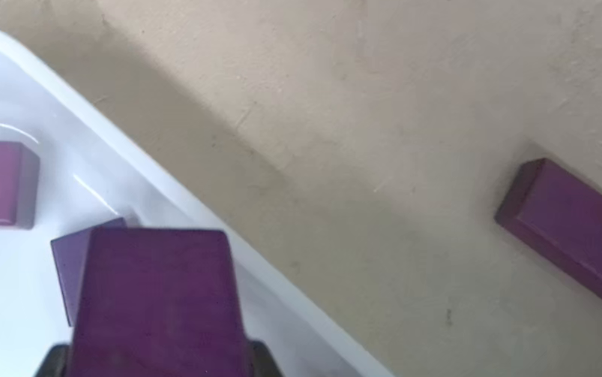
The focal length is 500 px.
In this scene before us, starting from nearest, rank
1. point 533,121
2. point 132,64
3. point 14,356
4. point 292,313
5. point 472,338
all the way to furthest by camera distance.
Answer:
point 292,313 → point 14,356 → point 132,64 → point 472,338 → point 533,121

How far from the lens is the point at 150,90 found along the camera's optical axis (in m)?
0.216

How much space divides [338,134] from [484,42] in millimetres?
82

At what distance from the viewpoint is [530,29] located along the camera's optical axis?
10.51 inches

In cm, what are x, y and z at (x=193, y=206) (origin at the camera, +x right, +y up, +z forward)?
(-3.2, -0.5, 15.0)

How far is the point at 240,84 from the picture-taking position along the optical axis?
0.227 meters

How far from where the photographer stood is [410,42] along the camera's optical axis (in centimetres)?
25.1

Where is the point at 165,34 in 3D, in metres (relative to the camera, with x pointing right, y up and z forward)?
(-0.062, 0.065, 0.221)

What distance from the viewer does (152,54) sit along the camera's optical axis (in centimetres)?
21.8

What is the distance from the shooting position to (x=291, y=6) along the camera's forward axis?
0.782 feet

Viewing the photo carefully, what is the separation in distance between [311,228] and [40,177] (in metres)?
0.116

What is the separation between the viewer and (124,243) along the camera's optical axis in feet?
0.326

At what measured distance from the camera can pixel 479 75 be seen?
25.7 cm

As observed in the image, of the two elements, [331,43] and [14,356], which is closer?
[14,356]

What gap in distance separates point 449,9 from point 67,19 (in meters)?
0.181

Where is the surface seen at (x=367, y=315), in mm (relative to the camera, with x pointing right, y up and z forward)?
(23, -45, 229)

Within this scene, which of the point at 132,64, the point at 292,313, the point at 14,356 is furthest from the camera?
the point at 132,64

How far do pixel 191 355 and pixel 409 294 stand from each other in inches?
6.27

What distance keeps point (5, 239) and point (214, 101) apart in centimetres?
10.5

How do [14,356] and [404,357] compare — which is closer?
[14,356]

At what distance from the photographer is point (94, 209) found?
20.1 centimetres

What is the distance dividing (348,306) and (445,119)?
3.47 inches

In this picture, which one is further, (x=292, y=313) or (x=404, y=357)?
(x=404, y=357)
